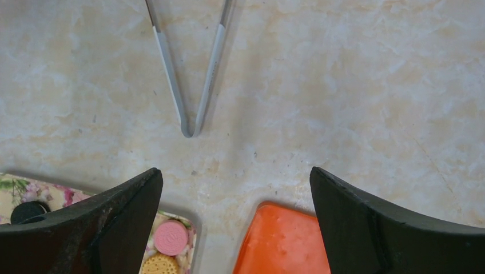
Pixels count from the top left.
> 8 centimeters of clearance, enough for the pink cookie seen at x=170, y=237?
Yes.
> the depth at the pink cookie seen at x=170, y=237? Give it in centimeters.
31.8 centimeters.
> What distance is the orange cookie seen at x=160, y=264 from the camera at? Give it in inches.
12.4 inches.
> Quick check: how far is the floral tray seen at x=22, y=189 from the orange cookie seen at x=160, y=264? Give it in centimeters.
21.7 centimeters.
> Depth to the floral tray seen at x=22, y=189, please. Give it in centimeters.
33.4 centimeters.
